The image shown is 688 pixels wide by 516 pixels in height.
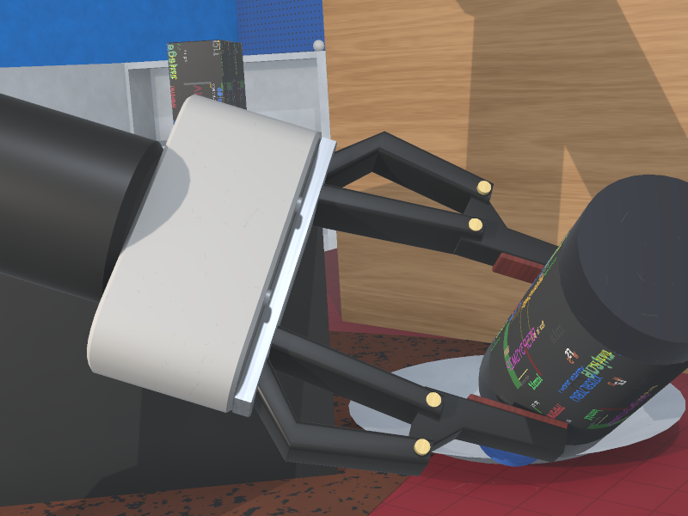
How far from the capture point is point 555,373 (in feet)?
1.001

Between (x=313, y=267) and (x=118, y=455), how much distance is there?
18.7 cm

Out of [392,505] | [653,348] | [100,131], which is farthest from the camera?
[392,505]

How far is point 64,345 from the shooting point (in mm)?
719

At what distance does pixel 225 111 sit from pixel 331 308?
93.9 centimetres

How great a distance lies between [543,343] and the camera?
0.992 feet

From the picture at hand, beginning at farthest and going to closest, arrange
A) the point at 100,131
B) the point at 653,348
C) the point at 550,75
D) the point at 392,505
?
1. the point at 550,75
2. the point at 392,505
3. the point at 100,131
4. the point at 653,348

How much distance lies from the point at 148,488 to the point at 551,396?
0.486 meters

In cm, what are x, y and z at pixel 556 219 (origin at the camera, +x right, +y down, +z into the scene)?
(20.0, -3.6, 100.1)

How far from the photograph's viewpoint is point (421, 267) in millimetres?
1120

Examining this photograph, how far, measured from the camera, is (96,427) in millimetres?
731

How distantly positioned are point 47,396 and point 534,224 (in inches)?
19.65

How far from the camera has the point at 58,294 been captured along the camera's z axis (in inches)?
28.07

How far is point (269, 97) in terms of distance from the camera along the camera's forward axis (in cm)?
248.7

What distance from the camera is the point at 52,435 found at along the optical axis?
729mm

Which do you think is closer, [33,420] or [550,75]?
[33,420]

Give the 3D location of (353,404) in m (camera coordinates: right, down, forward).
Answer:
(0.008, 0.114, 0.833)

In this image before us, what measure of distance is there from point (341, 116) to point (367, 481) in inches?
20.45

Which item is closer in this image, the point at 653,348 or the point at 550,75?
the point at 653,348

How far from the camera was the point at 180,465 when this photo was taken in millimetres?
742

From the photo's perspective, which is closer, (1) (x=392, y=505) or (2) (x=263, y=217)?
(2) (x=263, y=217)

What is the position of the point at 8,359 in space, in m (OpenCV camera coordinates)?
(-0.225, 0.068, 0.717)

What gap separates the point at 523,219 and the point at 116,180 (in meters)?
0.750
